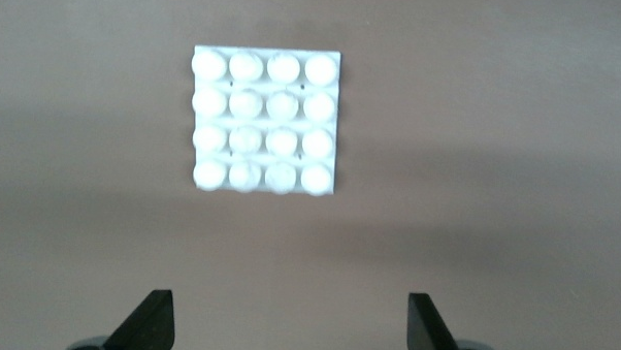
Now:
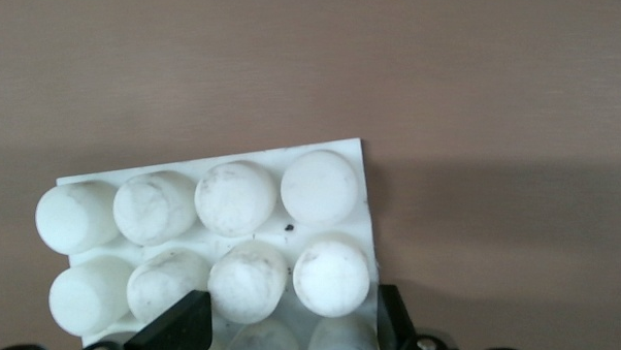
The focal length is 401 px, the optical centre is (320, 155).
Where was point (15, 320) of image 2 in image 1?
[113, 119]
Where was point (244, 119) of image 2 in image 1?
[228, 26]
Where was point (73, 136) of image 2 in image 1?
[143, 29]
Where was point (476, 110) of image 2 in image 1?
[331, 29]
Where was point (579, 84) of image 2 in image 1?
[374, 20]
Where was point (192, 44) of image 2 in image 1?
out of view
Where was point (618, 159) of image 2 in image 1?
[388, 54]
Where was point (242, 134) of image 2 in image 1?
[227, 33]
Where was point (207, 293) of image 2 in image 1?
moved
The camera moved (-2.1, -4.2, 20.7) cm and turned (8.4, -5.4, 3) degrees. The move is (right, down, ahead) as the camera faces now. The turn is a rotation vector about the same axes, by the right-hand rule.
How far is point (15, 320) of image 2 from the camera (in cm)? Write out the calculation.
Match in image 1: (113, 119)
Lens distortion: small
Corrected for the turn = (113, 119) rotated by (-8.4, 5.4, -3) degrees = (159, 188)
Parallax in x = 159 - 15 = 144 px
Pixels from centre = 159 - 320 = -161 px
Depth = (focal length * move right - pixels from centre * move ahead) / parallax = (401 * (-2.1) - (-161) * 20.7) / 144 = (-842.1 - (-3332.7)) / 144 = 2490.6 / 144 = 17.3 cm
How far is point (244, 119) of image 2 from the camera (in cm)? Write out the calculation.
Match in image 1: (228, 26)
Lens distortion: small
Corrected for the turn = (228, 26) rotated by (-8.4, 5.4, -3) degrees = (265, 94)
Parallax in y = 94 - 119 = -25 px
Pixels from centre = 94 - 155 = -61 px
Depth = (focal length * move down - pixels from centre * move ahead) / parallax = (401 * (-4.2) - (-61) * 20.7) / (-25) = (-1684.2 - (-1262.7)) / (-25) = -421.5 / (-25) = 16.9 cm
